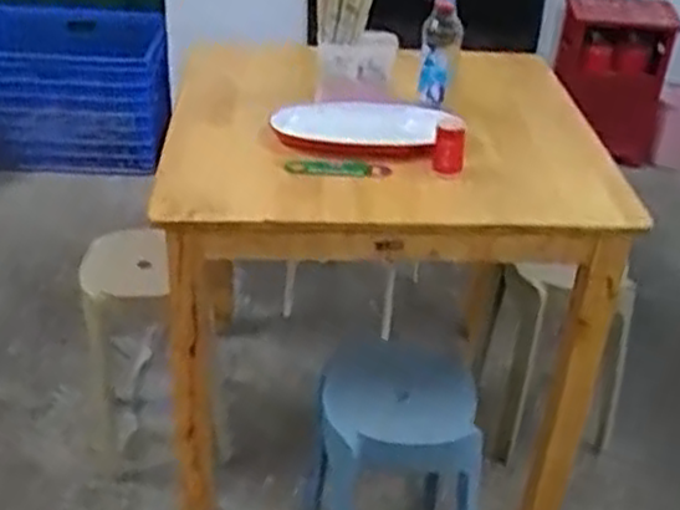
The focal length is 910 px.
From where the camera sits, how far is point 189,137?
5.393ft

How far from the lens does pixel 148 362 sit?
2.07 m

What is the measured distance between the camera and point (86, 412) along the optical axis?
2.02 metres

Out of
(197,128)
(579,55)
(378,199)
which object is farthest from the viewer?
(579,55)

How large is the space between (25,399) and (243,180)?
89.4 centimetres

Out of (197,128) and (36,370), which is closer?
(197,128)

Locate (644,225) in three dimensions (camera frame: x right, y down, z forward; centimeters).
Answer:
(45.1, -4.3, 133.8)

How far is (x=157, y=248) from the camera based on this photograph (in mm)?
1795

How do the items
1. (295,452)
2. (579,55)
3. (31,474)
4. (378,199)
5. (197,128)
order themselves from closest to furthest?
(378,199), (197,128), (31,474), (295,452), (579,55)

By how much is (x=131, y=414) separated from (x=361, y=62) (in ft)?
3.11

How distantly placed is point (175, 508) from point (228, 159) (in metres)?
0.67

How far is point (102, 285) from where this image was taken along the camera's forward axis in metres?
1.79

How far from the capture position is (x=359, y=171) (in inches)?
57.90

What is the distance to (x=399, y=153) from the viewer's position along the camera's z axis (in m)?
1.48

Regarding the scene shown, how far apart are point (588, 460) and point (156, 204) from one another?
101.7cm

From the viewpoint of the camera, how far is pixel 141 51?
280.7 cm

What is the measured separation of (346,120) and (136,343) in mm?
920

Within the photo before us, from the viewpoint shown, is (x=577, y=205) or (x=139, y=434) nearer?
(x=577, y=205)

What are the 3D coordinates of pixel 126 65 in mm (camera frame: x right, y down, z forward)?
(-667, -591, 2842)

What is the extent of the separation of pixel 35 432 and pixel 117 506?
33.9 cm

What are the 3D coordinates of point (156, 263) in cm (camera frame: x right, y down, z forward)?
(-36.0, 1.6, 178.4)

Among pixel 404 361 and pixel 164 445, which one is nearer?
pixel 404 361

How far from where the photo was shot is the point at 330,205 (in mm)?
1393
